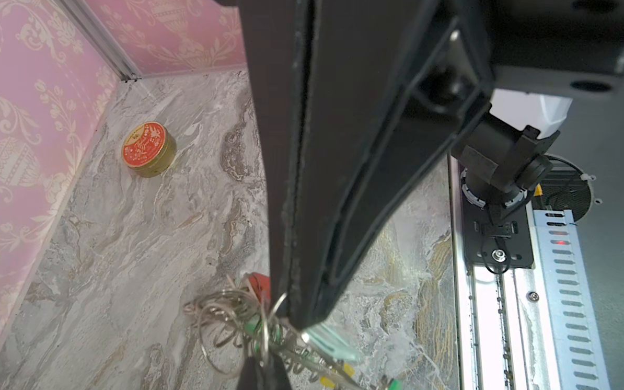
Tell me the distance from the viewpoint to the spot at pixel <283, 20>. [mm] 72 mm.
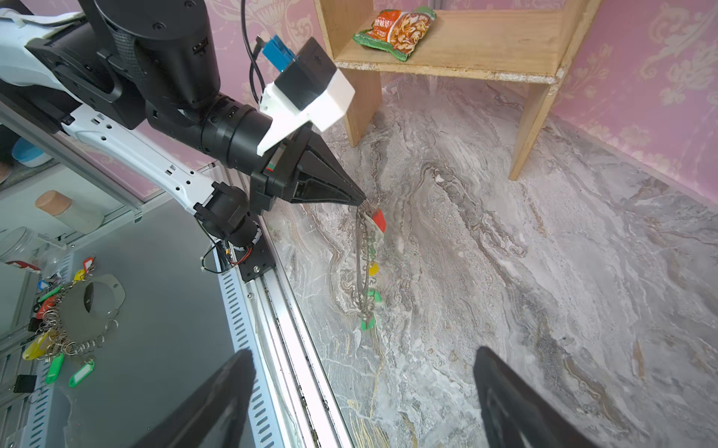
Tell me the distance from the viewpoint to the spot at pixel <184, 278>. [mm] 553 mm.
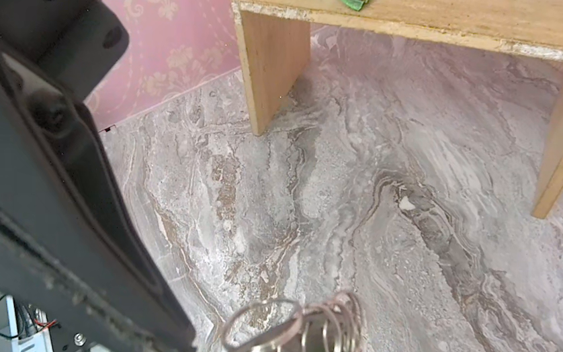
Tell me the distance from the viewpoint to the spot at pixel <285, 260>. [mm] 567 mm.
